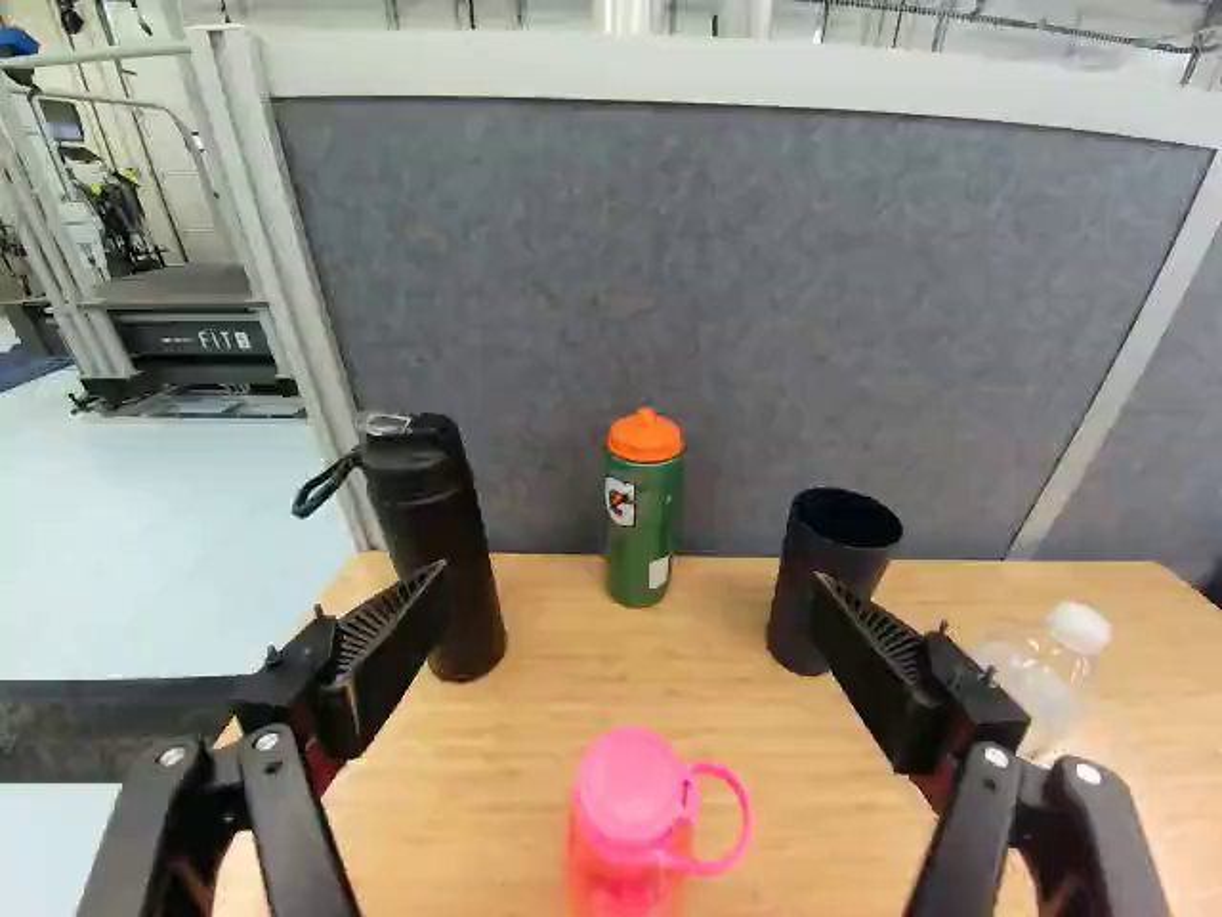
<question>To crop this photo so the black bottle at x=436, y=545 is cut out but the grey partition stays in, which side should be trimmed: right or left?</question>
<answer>left</answer>
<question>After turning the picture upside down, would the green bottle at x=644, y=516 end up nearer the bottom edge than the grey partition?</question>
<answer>no</answer>
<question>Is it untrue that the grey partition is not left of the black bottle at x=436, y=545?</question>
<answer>no</answer>
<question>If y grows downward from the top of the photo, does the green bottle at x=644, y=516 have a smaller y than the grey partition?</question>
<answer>no</answer>
